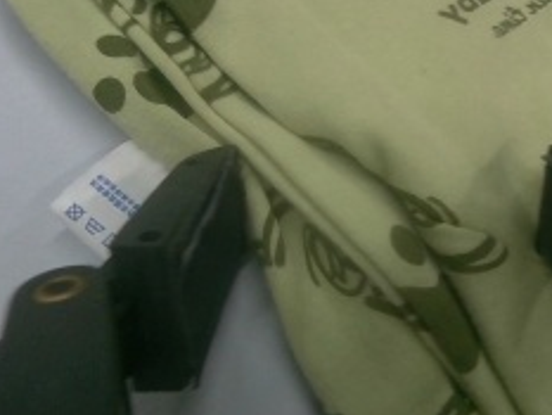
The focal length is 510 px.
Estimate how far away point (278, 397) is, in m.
0.093
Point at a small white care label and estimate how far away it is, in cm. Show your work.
Location: (103, 198)
Opposite edges: (76, 234), (138, 150)
Span in pixels = √((138 − 76)² + (234 − 150)²) = 104 px
True span ≈ 1.9 cm
Depth = focal length × true span / span in pixels = 510 × 1.9 / 104 = 9.3 cm
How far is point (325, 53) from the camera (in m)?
0.105
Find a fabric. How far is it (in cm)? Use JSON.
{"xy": [363, 22], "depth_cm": 11.0}
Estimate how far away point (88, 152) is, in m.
0.104
